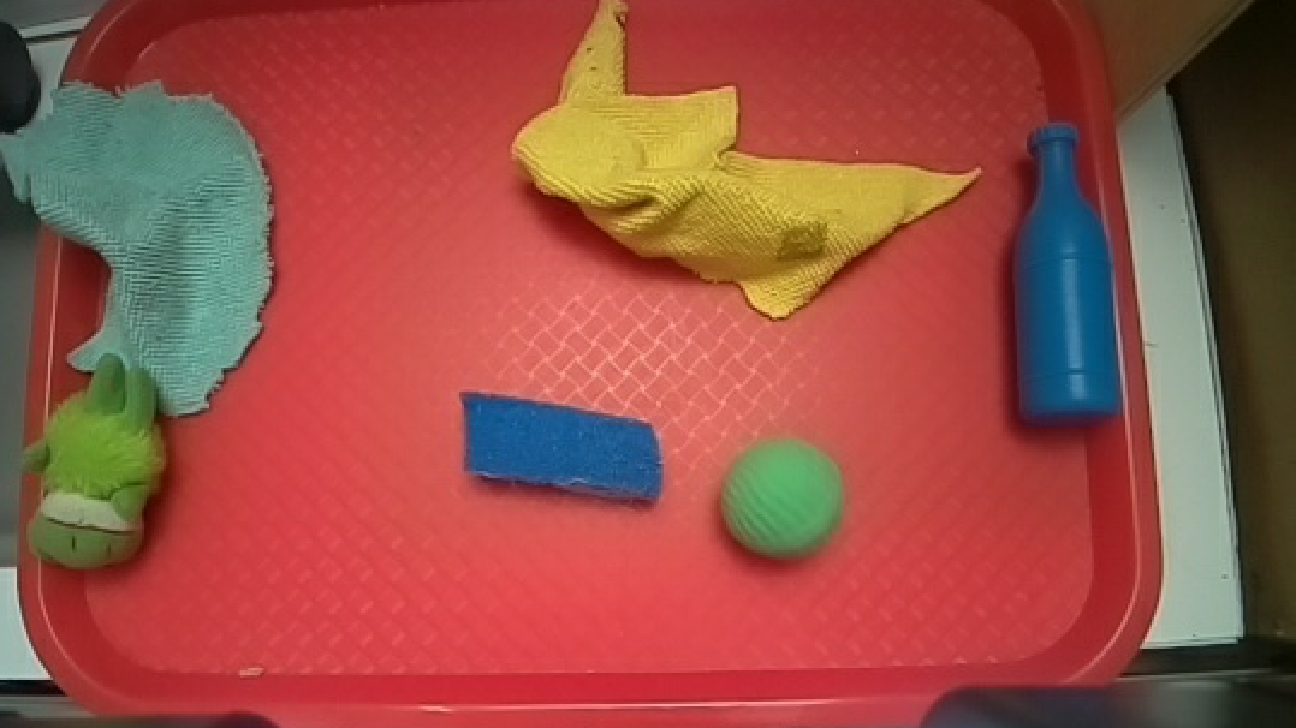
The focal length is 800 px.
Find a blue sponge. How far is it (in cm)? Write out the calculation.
Position in the image: (556, 443)
Endpoints: (464, 432), (663, 465)
Size in the image = sqrt((663 - 464)^2 + (465 - 432)^2) = 202 px
Actual size: about 7.2 cm
Depth = focal length * actual size / size in the image = 800 * 7.2 / 202 = 28.5 cm
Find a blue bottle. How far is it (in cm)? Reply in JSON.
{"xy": [1068, 311], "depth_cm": 27.1}
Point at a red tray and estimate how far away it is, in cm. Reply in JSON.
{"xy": [337, 587], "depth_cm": 29.3}
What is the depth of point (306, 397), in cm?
30.0
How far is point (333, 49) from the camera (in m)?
0.314
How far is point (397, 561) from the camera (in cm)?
29.3
